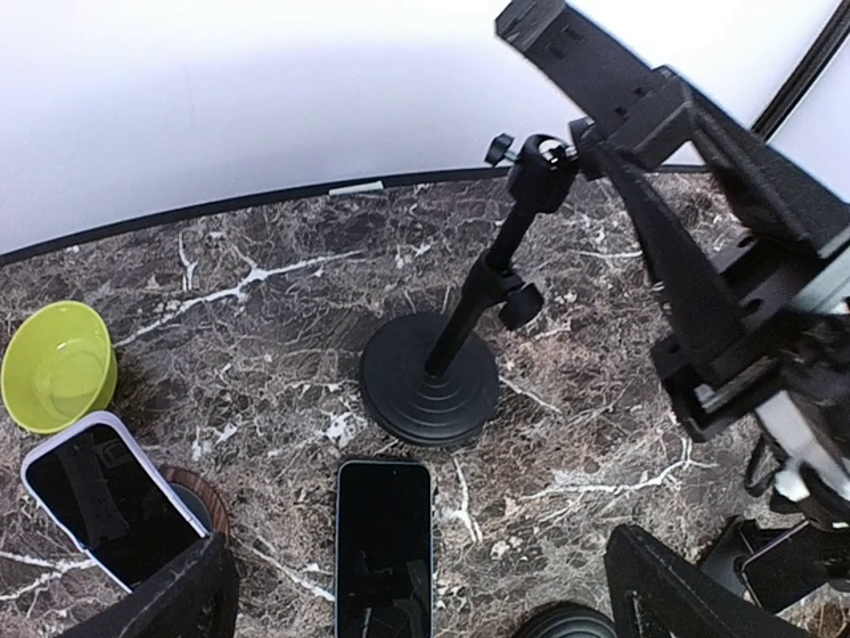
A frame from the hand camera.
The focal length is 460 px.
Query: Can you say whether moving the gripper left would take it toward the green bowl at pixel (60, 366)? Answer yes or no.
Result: yes
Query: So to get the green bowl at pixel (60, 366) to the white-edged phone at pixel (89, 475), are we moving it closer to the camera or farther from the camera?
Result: closer
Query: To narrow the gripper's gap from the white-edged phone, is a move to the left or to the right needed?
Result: left
